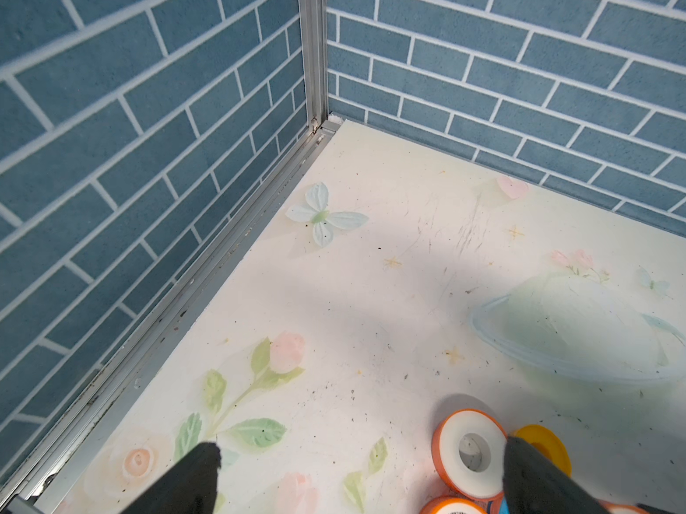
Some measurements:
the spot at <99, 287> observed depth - 32.4 cm
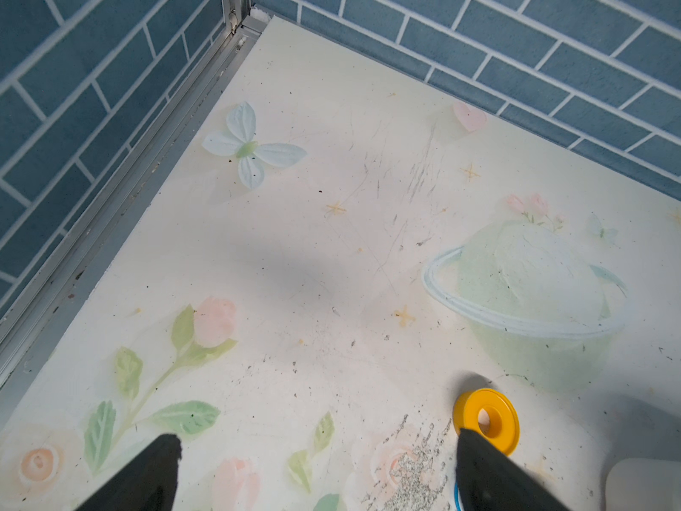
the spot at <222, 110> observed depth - 35.3 cm
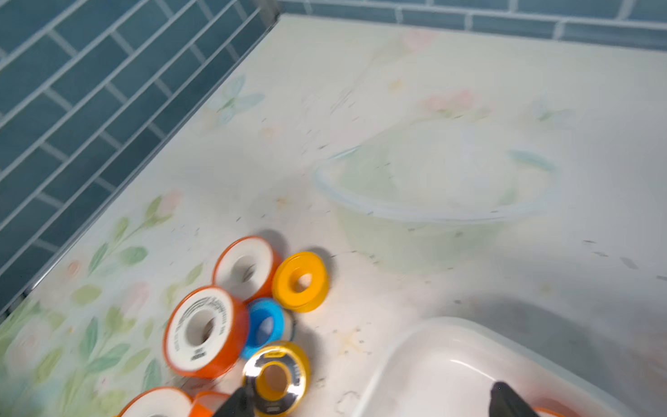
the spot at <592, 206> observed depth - 26.1 cm
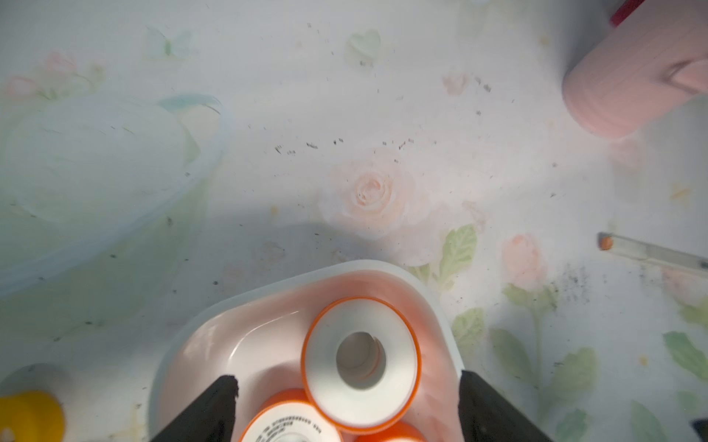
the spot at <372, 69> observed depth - 25.2 cm
